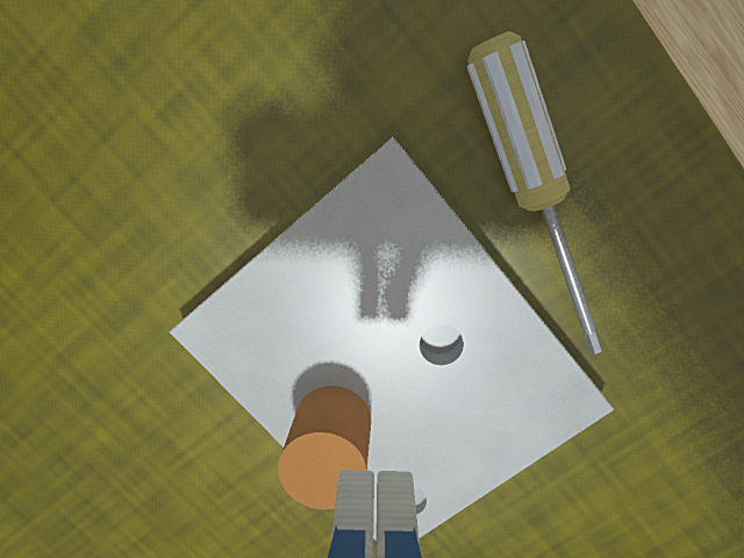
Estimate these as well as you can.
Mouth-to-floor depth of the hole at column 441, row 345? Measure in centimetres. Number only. 1.2
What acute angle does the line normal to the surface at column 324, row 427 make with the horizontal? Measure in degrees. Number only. 1
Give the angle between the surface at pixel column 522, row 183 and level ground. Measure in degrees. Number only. 54
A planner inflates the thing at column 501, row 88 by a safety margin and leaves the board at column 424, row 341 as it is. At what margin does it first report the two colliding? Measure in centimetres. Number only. 0.7
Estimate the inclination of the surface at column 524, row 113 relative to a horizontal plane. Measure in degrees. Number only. 7
